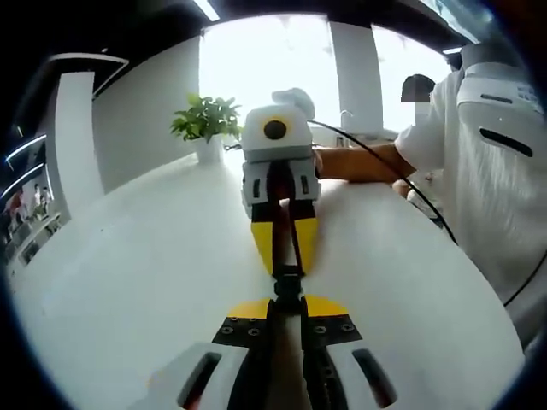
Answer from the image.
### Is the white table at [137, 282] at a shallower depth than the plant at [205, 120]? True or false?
True.

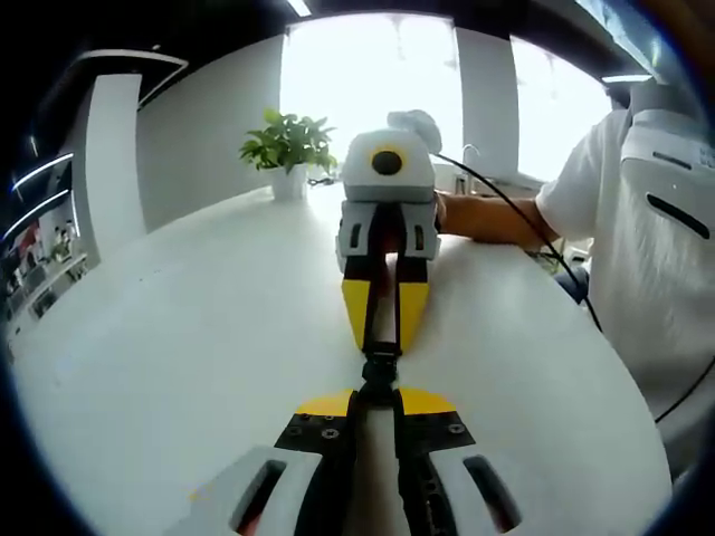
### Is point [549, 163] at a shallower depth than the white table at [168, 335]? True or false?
False.

